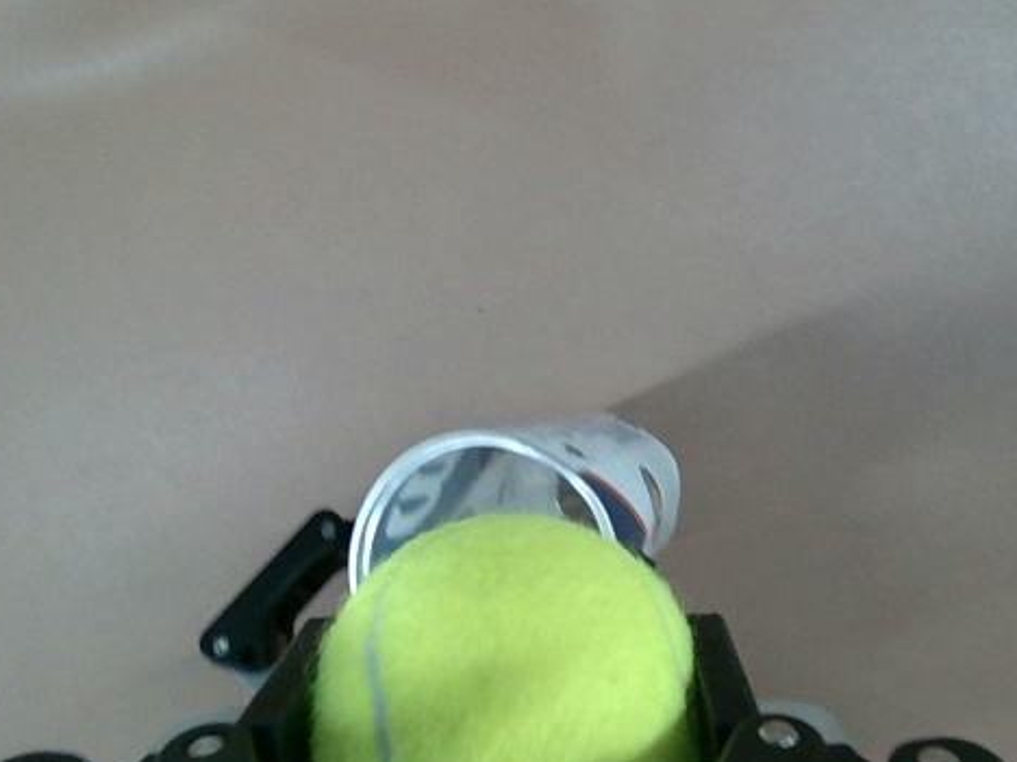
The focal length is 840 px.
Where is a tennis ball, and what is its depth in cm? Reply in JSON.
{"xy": [500, 689], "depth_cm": 11.9}
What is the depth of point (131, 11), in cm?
44.7
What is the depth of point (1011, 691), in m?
0.405
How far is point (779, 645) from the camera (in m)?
0.419
